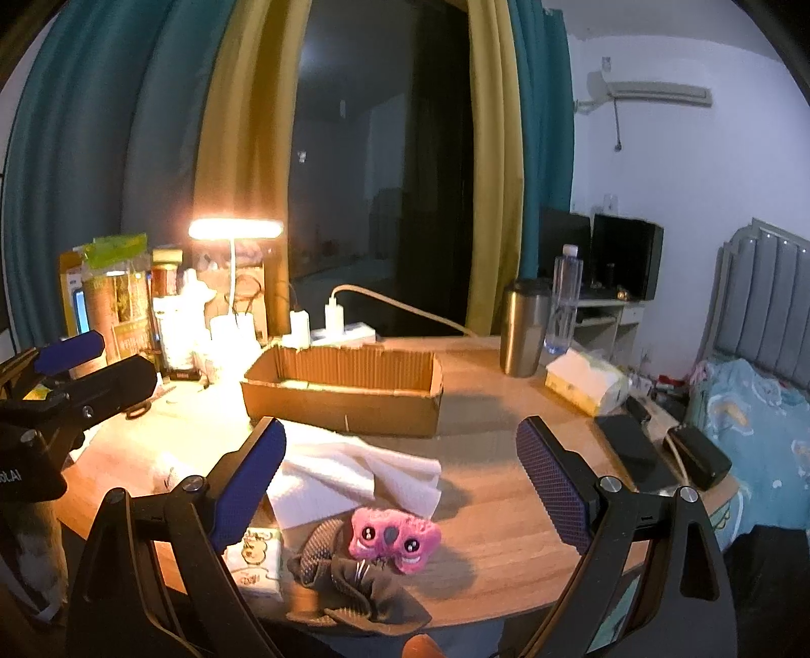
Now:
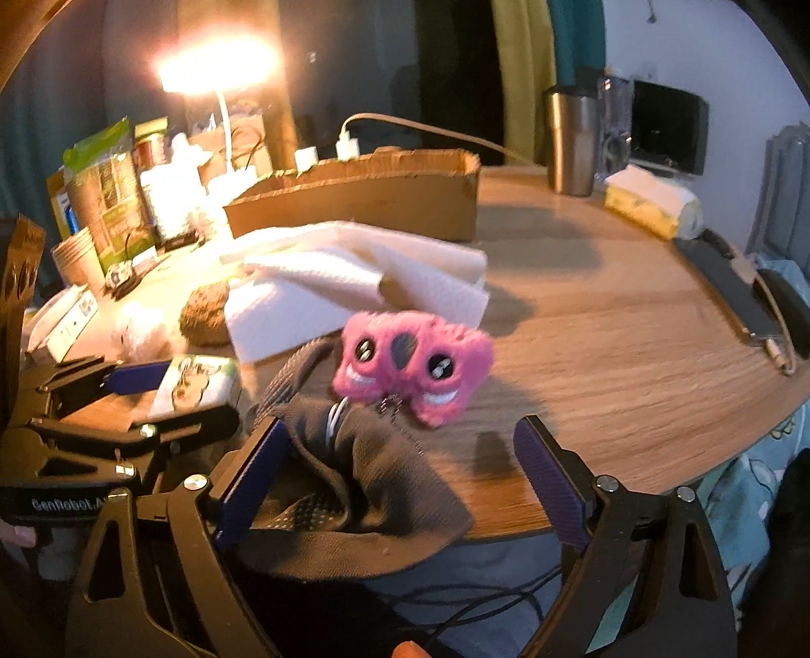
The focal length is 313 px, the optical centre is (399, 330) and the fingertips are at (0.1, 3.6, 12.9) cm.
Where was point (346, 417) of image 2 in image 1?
[366, 570]
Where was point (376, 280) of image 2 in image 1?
[372, 487]
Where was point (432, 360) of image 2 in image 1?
[407, 542]
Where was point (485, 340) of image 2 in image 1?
[437, 528]
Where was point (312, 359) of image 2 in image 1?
[335, 535]
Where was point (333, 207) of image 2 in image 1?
[332, 405]
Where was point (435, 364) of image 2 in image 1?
[408, 543]
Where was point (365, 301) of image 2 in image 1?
[364, 498]
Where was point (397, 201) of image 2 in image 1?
[381, 409]
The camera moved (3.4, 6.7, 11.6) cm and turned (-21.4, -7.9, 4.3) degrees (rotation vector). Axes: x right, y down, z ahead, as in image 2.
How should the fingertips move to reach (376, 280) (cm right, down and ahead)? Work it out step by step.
Same point in image 1: (372, 487)
Lens distortion: too large to triangulate
Depth by eye ≈ 17.4 cm
Right of the camera = (x − centre x) × depth ÷ focal length = (376 − 399) × 17.4 ÷ 313 = -1.3 cm
Down from the camera = (y − centre y) × depth ÷ focal length = (280 − 330) × 17.4 ÷ 313 = -2.8 cm
From the fingertips = (right, down, depth) − fingertips = (-1.3, -2.8, 17.4) − (0.1, 3.6, 12.9) = (-1.4, -6.4, 4.5) cm
Is that point where the fingertips would close? no
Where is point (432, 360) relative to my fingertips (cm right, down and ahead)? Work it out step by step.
Same point in image 1: (407, 542)
Lens distortion: too large to triangulate
Depth by eye ≈ 13.6 cm
Right of the camera = (x − centre x) × depth ÷ focal length = (432 − 399) × 13.6 ÷ 313 = 1.4 cm
Down from the camera = (y − centre y) × depth ÷ focal length = (360 − 330) × 13.6 ÷ 313 = 1.3 cm
From the fingertips = (right, down, depth) − fingertips = (1.4, 1.3, 13.6) − (0.1, 3.6, 12.9) = (1.3, -2.3, 0.7) cm
Is that point where the fingertips would close? no
